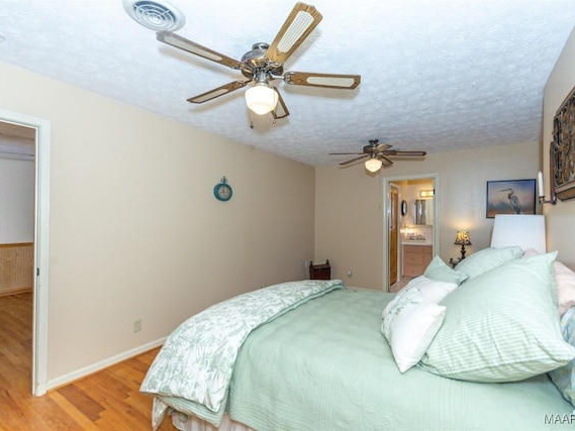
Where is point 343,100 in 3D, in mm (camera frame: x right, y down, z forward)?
(509, -1056, 2708)

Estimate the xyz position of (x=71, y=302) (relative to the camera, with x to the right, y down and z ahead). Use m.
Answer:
(-1.82, 0.73, 2.47)

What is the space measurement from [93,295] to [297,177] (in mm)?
3624

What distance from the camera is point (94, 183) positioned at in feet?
8.59

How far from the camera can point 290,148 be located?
14.5ft

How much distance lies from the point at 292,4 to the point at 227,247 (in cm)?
301

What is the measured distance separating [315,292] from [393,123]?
212cm

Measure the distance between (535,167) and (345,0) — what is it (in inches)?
160

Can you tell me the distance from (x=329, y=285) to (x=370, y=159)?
6.00 ft

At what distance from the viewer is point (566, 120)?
1.66 metres

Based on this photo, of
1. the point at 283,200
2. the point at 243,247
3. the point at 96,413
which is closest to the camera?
the point at 96,413

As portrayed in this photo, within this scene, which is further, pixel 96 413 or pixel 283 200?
pixel 283 200

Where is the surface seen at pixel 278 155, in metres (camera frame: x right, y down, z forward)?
(-0.15, -0.98, 4.85)

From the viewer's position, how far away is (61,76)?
230 cm

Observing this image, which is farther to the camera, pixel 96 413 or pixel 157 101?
pixel 157 101

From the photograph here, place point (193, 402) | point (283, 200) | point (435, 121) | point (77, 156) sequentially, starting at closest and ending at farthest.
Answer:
1. point (193, 402)
2. point (77, 156)
3. point (435, 121)
4. point (283, 200)

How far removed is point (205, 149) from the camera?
3.64 meters

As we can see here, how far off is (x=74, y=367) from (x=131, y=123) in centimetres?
225

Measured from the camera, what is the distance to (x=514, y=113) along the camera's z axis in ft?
9.89

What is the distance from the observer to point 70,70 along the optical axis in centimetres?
220

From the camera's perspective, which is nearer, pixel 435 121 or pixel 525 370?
pixel 525 370

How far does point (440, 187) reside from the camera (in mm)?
4709

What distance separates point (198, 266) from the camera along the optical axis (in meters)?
3.56
